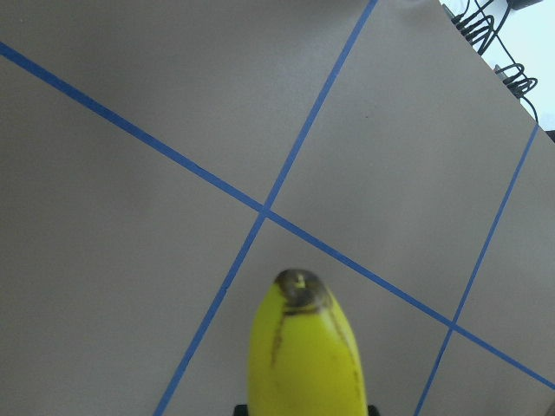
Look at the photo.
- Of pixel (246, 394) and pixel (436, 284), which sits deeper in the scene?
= pixel (436, 284)
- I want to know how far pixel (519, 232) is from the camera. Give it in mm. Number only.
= 722
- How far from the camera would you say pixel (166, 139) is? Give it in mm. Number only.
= 434
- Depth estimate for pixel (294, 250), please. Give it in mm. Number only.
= 514
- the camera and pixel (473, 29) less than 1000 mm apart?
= yes
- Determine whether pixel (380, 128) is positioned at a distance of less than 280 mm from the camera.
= no
